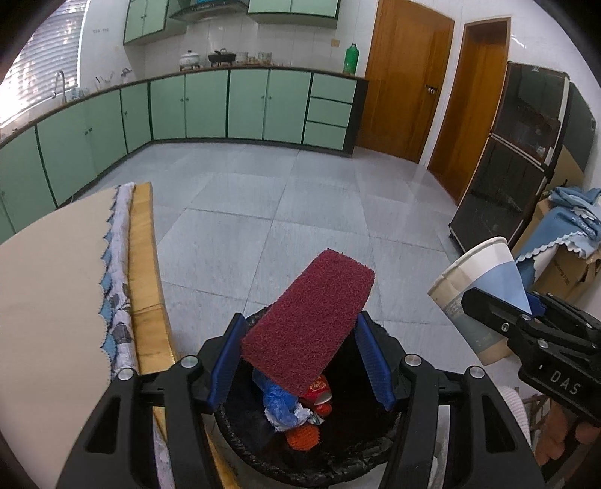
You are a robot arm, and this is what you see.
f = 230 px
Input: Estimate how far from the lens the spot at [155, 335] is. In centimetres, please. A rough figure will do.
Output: 16 centimetres.
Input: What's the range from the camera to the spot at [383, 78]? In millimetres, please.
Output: 1733 millimetres.
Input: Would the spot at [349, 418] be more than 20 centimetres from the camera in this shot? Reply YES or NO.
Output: YES.
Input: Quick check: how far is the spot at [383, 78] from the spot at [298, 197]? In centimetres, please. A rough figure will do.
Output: 178 centimetres.
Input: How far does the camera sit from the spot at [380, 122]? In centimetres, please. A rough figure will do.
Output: 208 centimetres.
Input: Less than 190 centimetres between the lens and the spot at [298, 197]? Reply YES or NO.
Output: YES.
